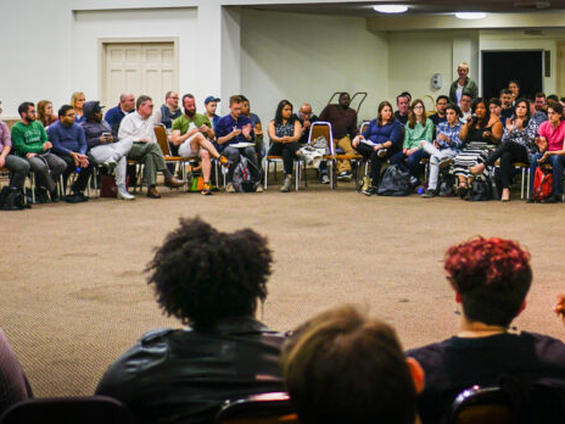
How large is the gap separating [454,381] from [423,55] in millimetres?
16299

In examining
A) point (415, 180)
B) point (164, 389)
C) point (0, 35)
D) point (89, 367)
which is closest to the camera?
point (164, 389)

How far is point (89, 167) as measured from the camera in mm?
12313

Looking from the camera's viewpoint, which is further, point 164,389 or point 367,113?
point 367,113

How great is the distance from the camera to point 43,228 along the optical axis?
9.74 metres

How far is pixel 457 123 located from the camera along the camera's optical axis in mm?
12779

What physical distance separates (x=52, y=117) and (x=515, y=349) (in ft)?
37.4

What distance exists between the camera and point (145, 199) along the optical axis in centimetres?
1239

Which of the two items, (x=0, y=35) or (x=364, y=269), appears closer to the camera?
(x=364, y=269)

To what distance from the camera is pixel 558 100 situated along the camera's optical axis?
41.6 ft

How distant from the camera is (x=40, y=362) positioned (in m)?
4.96

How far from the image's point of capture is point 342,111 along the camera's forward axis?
15399 millimetres

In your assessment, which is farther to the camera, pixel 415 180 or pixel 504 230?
pixel 415 180

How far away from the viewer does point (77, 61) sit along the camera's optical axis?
16.2 metres

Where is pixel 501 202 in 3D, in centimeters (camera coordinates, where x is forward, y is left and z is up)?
(1171, -232, 10)

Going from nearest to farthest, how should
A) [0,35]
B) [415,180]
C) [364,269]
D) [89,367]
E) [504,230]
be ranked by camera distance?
[89,367]
[364,269]
[504,230]
[415,180]
[0,35]

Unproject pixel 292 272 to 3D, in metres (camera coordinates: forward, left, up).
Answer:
(7.20, -0.07, -0.39)

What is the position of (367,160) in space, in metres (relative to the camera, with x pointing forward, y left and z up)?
(13.37, -1.01, 0.62)

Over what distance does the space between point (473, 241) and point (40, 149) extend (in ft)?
31.5

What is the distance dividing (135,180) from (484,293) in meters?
10.8

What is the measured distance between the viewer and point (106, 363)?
4.94 metres

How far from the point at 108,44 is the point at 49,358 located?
11477mm

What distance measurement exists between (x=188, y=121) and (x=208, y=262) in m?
11.1
